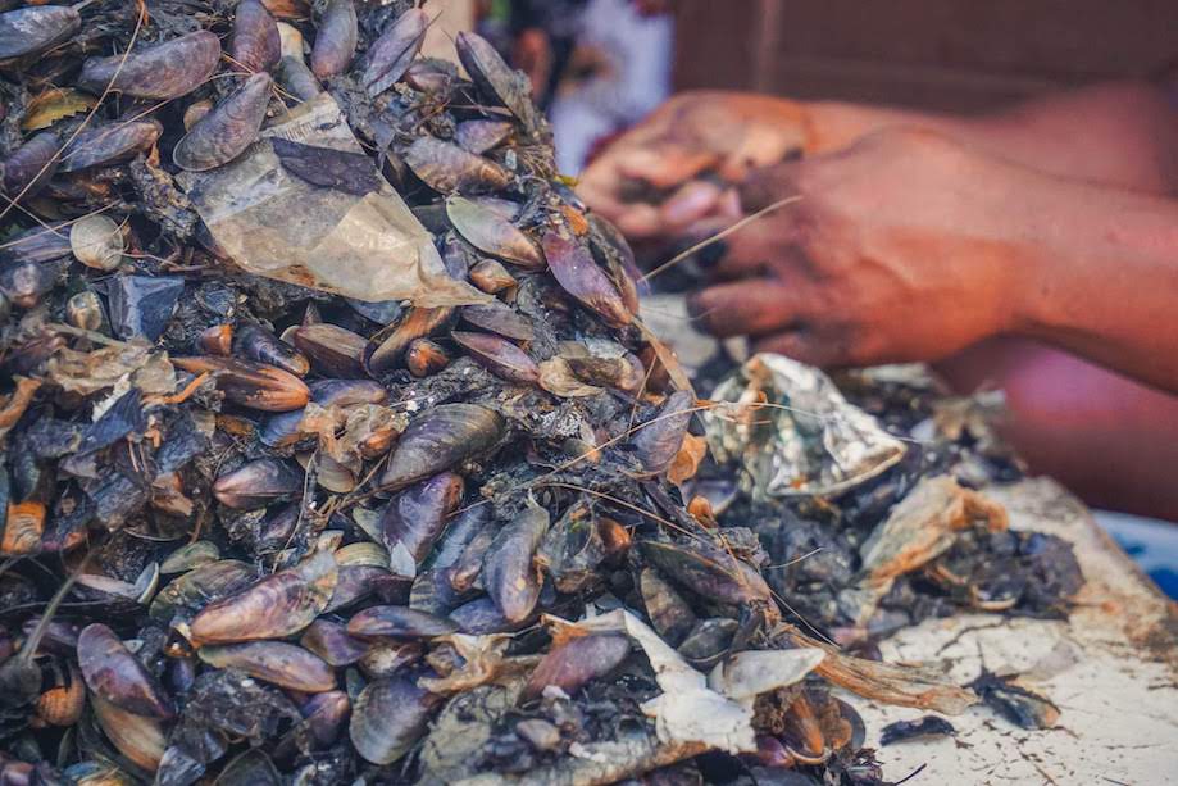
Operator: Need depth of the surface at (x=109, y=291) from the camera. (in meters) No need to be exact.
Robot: ~0.46 meters
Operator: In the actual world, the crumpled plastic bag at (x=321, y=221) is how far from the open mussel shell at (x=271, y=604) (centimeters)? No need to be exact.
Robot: ~14 centimeters
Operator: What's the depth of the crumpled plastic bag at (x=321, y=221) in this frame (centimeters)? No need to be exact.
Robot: ~48 centimeters
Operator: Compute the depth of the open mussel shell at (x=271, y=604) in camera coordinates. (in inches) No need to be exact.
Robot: ~17 inches
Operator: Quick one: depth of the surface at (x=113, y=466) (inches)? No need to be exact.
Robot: ~18 inches
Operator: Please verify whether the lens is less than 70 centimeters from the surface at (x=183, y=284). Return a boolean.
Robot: True
